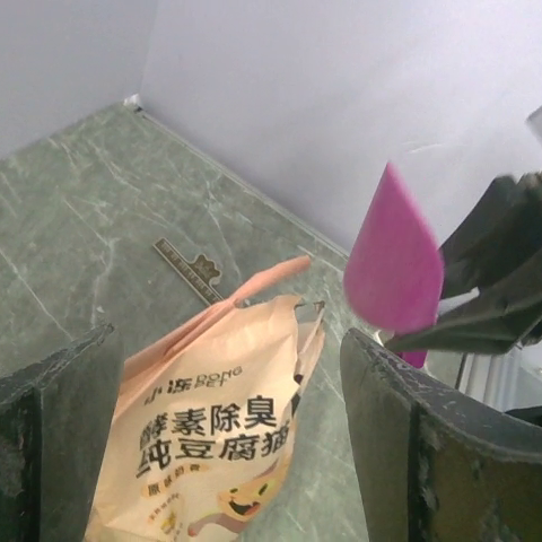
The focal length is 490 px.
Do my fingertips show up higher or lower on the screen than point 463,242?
The fingertips are lower in the shot.

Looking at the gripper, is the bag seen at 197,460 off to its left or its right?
That's left.

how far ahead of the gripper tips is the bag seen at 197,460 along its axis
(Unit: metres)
It's 0.04 m.

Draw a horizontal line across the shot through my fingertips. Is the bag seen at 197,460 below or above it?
In the shot, the bag seen at 197,460 is below the fingertips.

